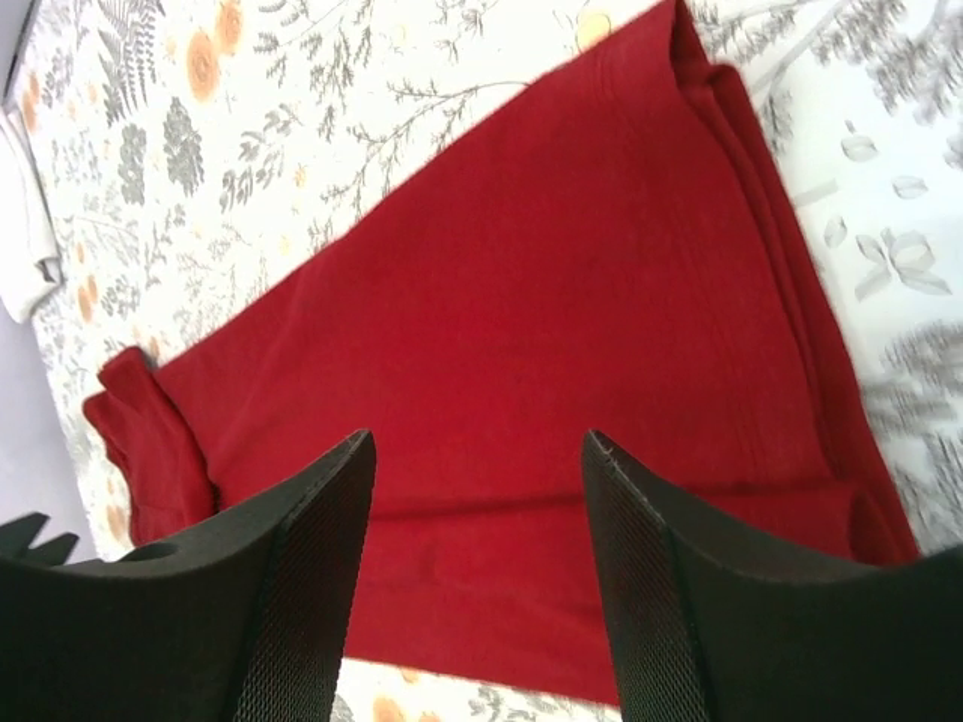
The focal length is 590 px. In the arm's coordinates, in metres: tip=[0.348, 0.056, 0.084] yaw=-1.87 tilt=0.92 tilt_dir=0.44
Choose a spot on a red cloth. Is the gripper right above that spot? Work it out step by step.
Red cloth: pixel (593, 266)
Where the gripper would land: (614, 388)
Gap right in the image ≈ -0.009 m
Gap up in the image ≈ 0.040 m
Image right, in the arm's axes = (cos(yaw), sin(yaw)) = (cos(-1.87), sin(-1.87)) = (-0.295, -0.956)
Image up, in the arm's axes = (-sin(yaw), cos(yaw)) = (0.956, -0.295)
Move = gap right · image right + gap up · image up = -0.009 · (-0.295, -0.956) + 0.040 · (0.956, -0.295) = (0.041, -0.003) m
Goal = tip + move = (0.348, 0.056) + (0.041, -0.003) = (0.389, 0.053) m
Distance to move = √(0.041² + (-0.003)²) = 0.041 m
Lined up (within 0.02 m)? 0.041 ≥ 0.02, so no
